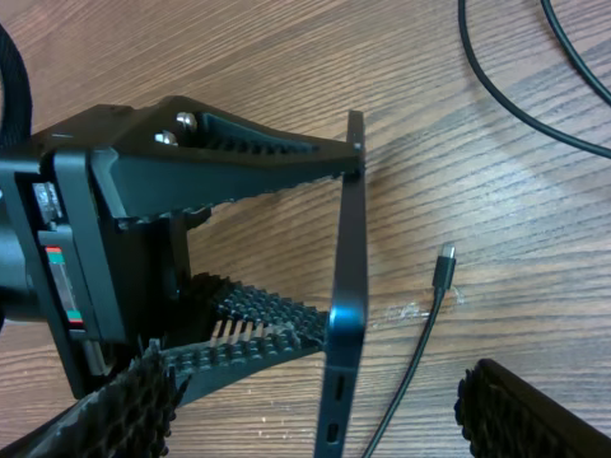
Could you estimate how far the point at (423, 321) is from the camera? I need it in centimeters. Number only.
Answer:
26.7
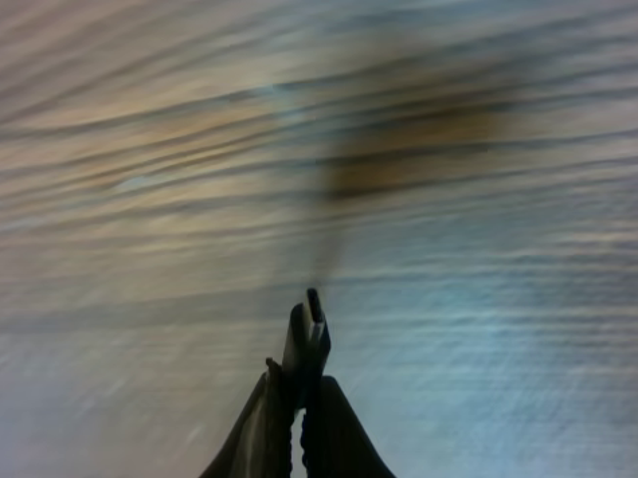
Could you estimate how far the point at (261, 451) is from the camera? I need it in centimeters. Number only.
Answer:
6.2
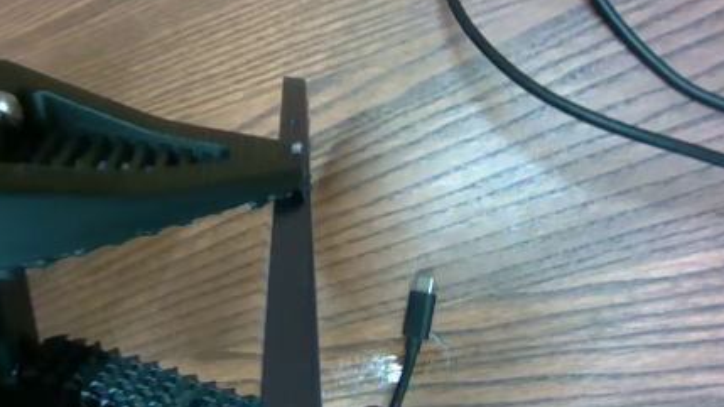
Could you estimate how far the point at (216, 240) is from the camera? I need it in centimeters. Number only.
Answer:
27.1
